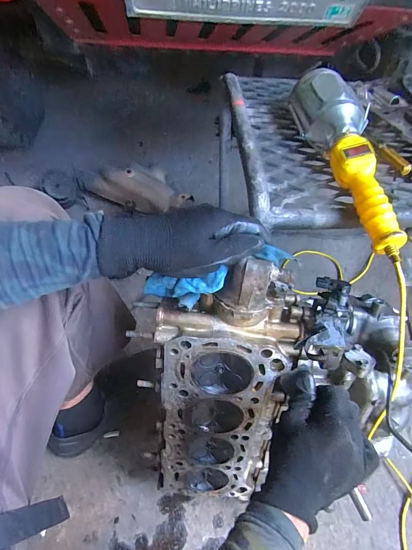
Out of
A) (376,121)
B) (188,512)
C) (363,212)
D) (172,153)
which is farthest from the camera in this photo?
(172,153)

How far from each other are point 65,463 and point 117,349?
0.255 m

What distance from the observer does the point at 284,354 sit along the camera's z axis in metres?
0.369

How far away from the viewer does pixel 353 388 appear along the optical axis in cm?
39.8

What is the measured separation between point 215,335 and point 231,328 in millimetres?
20

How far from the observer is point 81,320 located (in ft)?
1.513

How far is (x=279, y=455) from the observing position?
11.99 inches

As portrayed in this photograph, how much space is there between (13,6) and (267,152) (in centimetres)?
80.9

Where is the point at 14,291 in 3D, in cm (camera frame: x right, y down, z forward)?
(-17.3, 1.7, 30.9)

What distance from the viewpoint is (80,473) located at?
62.6cm

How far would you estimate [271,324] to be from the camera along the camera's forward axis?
369 millimetres

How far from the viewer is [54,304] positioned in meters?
0.382

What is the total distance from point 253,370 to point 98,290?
0.945 ft

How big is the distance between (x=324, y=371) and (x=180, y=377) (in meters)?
0.184

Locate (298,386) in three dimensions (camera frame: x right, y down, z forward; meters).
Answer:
(0.106, 0.128, 0.354)

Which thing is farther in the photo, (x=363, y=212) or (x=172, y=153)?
(x=172, y=153)

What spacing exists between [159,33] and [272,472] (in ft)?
3.060

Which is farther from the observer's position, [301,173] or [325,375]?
[301,173]

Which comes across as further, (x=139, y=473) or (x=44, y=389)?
(x=139, y=473)

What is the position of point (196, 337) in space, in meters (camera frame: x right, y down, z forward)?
(-0.010, 0.072, 0.364)

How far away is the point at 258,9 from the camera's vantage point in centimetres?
57.0

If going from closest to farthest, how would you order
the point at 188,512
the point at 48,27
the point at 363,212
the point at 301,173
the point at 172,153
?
the point at 363,212
the point at 301,173
the point at 188,512
the point at 48,27
the point at 172,153

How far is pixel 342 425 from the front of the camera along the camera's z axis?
29.8 centimetres
